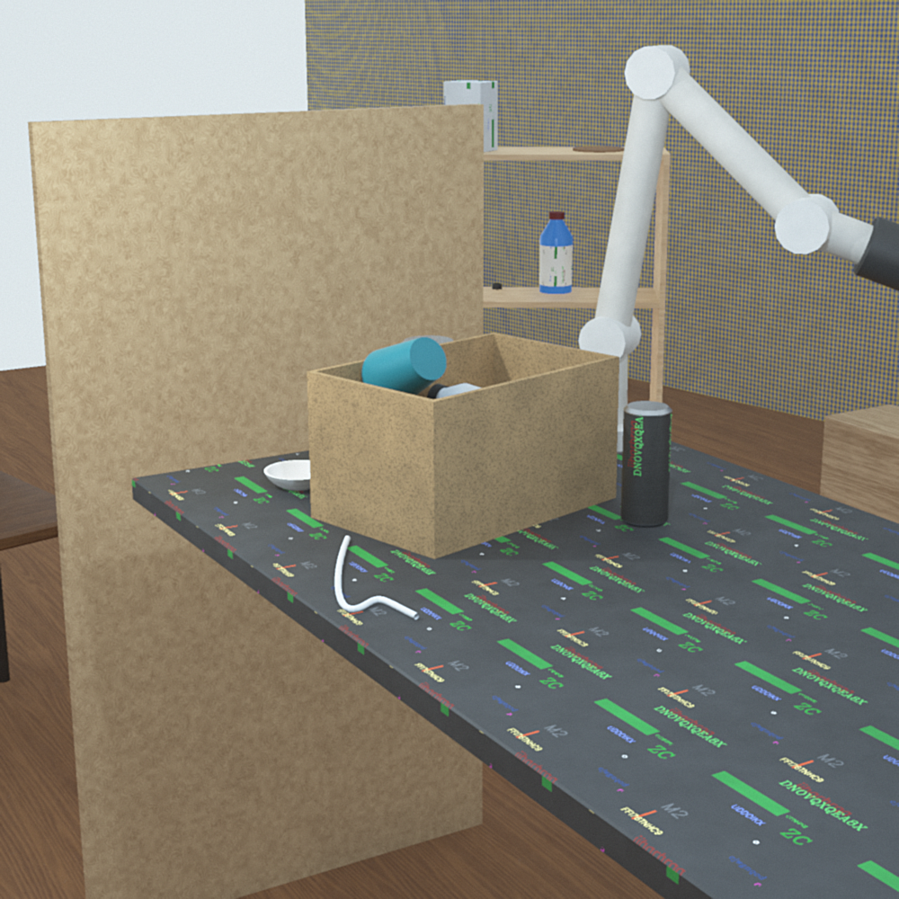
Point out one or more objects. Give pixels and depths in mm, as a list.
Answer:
- cup (405, 366): 1737 mm

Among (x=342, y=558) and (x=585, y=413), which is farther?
(x=585, y=413)

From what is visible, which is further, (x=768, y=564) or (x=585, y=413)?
(x=585, y=413)

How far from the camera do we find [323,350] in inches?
92.92

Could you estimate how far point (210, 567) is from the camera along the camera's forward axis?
2.348m

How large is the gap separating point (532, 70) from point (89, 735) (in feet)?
14.086

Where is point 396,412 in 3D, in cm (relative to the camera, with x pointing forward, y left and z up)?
(165.2, 5.5, 3.9)

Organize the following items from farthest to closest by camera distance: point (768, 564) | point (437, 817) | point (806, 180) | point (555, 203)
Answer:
point (555, 203), point (806, 180), point (437, 817), point (768, 564)

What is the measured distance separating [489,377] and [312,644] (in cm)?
70.5

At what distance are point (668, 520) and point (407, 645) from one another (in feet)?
1.498

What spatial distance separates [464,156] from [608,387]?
724mm

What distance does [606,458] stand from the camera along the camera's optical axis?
6.010 ft

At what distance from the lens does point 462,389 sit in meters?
1.808

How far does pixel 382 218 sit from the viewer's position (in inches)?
92.90

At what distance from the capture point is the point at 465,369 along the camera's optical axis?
1.916m

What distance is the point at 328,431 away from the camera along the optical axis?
5.706 feet

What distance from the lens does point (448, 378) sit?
189.8 cm

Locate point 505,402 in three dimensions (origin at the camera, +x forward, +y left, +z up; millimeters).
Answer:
(1688, -60, 51)
